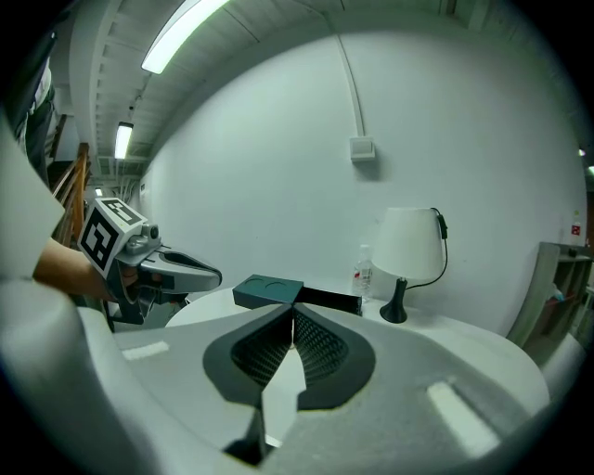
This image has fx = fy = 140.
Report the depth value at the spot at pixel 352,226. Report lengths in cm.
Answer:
About 51.7 cm.
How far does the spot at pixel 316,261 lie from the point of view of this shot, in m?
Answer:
0.604 m from the camera.
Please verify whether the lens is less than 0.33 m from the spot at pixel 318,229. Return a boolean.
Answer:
false
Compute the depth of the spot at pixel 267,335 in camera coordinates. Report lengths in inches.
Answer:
2.9 in.
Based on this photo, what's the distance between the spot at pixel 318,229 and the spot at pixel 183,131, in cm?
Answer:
About 174.7 cm, straight-line.
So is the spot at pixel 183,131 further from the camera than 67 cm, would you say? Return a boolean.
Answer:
true
